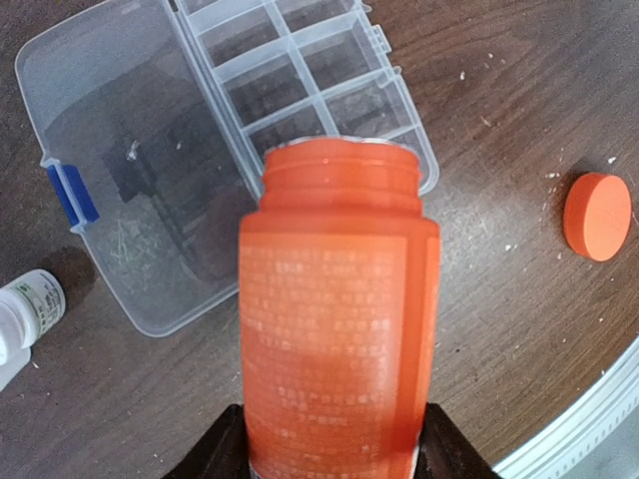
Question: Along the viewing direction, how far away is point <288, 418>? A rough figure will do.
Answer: About 3 inches.

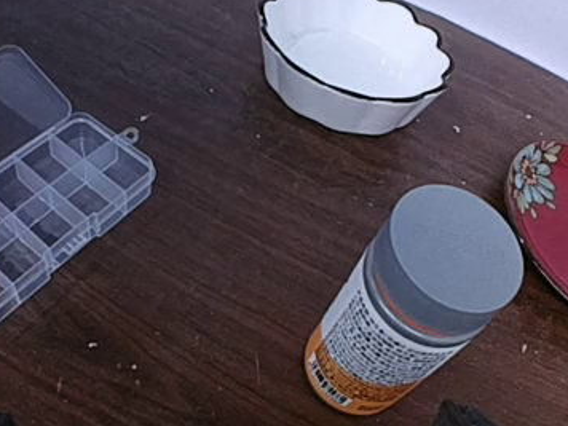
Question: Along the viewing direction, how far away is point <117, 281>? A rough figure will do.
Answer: About 10 inches.

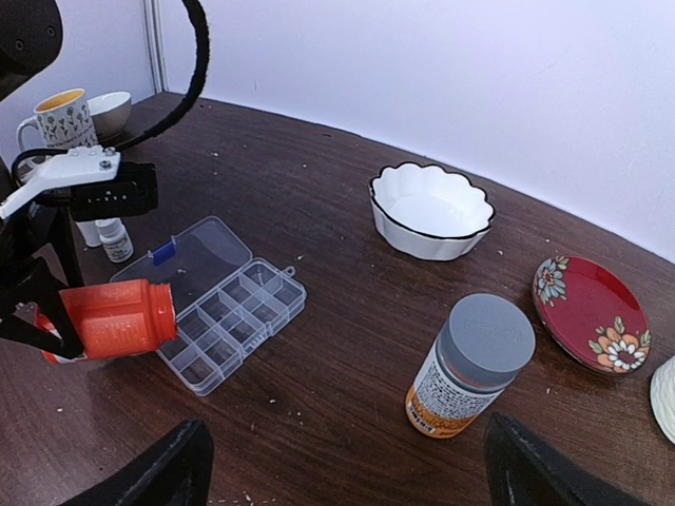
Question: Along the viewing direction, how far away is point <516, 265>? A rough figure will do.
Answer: About 15 inches.

